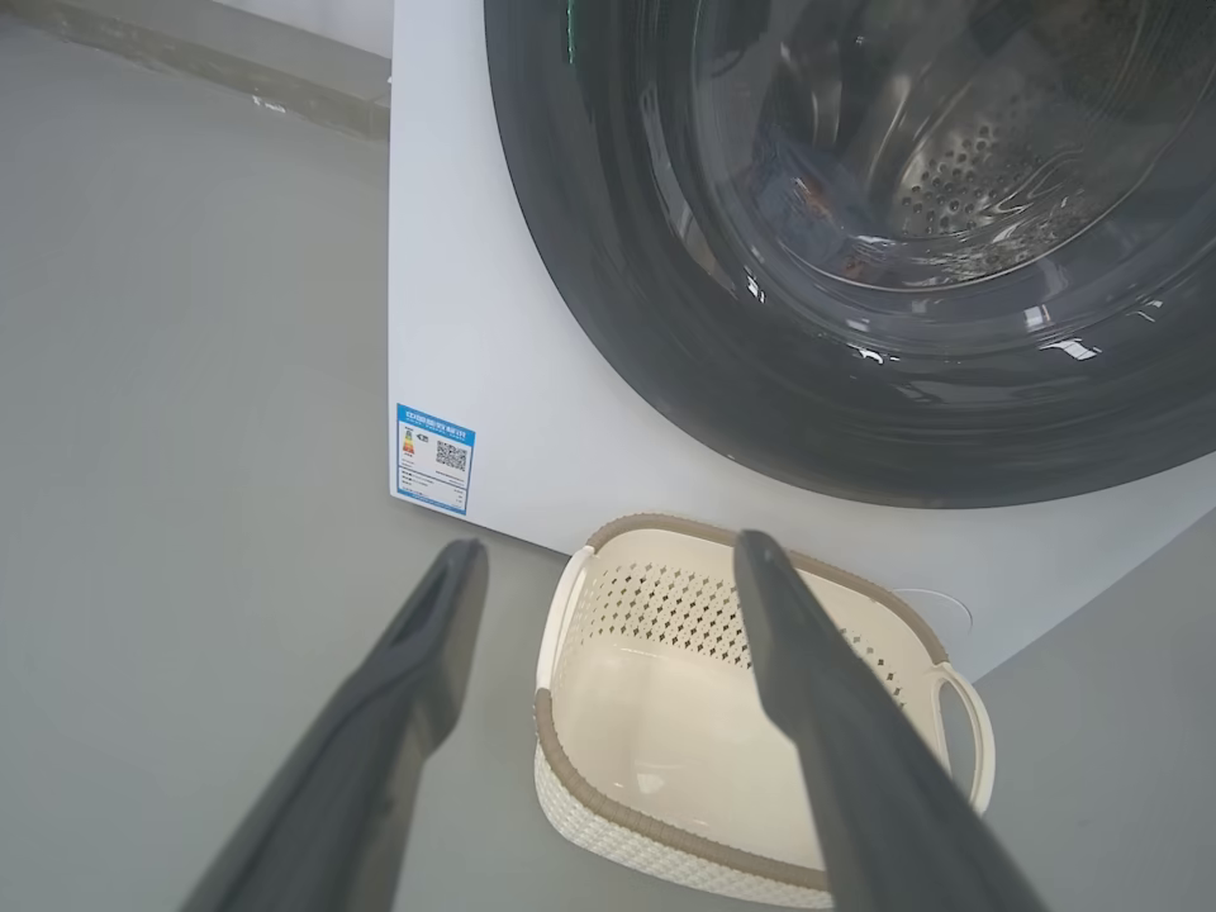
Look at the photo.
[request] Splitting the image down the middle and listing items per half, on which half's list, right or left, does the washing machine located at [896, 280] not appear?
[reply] Left.
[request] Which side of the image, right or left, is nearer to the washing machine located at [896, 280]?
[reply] Right.
